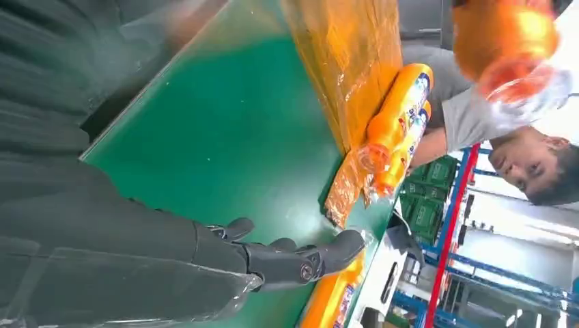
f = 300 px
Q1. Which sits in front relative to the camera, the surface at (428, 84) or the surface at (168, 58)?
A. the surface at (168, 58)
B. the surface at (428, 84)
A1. A. the surface at (168, 58)

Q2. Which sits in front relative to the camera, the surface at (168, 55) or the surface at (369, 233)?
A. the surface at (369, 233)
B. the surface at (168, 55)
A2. B. the surface at (168, 55)

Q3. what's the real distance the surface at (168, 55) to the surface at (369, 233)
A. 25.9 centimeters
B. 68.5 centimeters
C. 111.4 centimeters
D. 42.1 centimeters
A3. B. 68.5 centimeters

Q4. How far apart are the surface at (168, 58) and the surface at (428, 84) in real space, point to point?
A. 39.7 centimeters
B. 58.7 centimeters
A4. B. 58.7 centimeters

